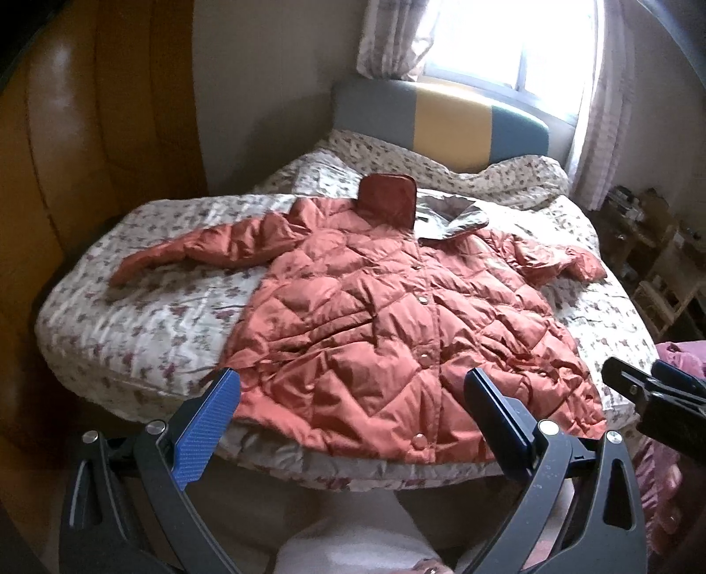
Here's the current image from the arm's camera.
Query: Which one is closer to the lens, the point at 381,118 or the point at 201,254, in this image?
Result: the point at 201,254
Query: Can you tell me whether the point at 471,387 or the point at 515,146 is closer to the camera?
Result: the point at 471,387
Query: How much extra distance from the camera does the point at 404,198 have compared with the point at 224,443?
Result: about 0.330 m
